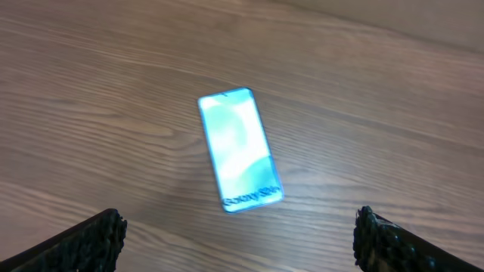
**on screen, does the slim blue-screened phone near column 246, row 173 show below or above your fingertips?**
above

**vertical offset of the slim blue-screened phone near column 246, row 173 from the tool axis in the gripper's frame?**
down: 10.9 centimetres

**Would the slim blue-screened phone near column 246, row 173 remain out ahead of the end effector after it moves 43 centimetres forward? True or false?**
false

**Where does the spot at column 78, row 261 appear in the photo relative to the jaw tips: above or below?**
below

